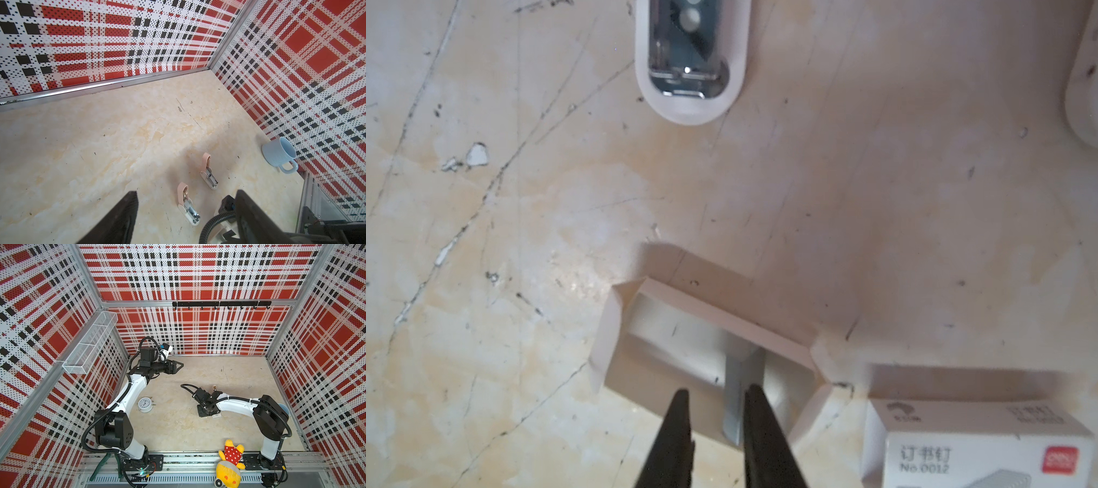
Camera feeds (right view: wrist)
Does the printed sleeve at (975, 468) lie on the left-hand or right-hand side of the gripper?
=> right
